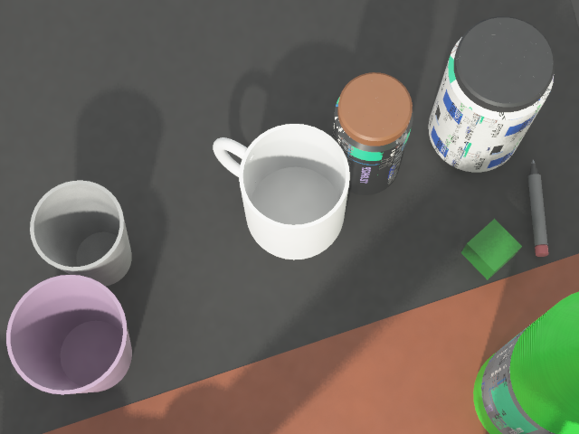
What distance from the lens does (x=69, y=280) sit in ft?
2.55

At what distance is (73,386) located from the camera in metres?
0.83

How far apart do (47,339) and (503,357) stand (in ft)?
1.21

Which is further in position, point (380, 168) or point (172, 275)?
point (172, 275)

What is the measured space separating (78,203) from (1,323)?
0.444ft

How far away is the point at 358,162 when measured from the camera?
2.684 ft

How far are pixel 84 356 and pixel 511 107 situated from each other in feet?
1.34

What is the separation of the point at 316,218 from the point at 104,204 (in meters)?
0.19

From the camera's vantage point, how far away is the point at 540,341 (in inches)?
24.72

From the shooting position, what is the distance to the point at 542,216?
0.89 meters

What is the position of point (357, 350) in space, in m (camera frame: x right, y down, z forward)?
(0.058, 0.114, 0.864)

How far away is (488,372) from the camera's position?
0.79 meters

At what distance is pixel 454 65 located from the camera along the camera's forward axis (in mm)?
782

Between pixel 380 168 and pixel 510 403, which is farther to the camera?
pixel 380 168

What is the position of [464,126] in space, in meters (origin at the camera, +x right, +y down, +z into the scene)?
(0.141, -0.073, 0.816)

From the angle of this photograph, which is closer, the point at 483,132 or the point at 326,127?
the point at 483,132

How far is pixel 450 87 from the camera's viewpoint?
794 mm

